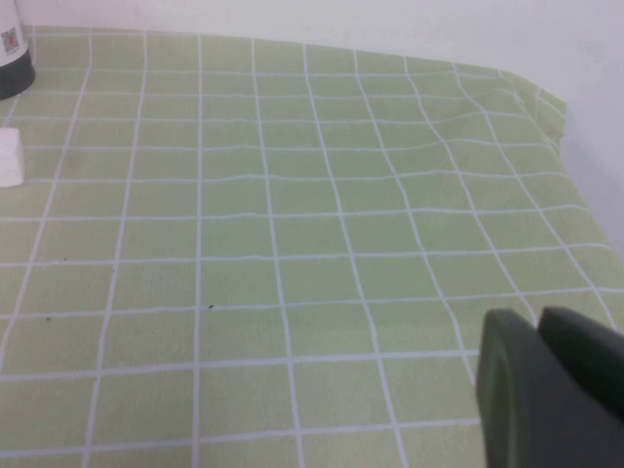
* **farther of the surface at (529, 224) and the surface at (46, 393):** The surface at (529, 224)
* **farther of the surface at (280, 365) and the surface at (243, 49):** The surface at (243, 49)
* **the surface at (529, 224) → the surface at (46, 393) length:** 33.1 cm
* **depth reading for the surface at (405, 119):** 51.4 cm
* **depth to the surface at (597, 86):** 57.9 cm
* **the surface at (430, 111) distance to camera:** 52.4 cm
